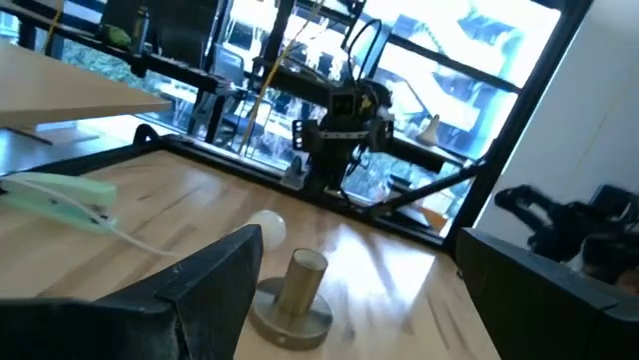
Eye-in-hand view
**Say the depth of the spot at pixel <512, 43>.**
2.86 metres

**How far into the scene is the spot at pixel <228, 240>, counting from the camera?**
0.09 metres

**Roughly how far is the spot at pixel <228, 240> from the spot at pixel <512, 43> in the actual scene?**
3.50 metres

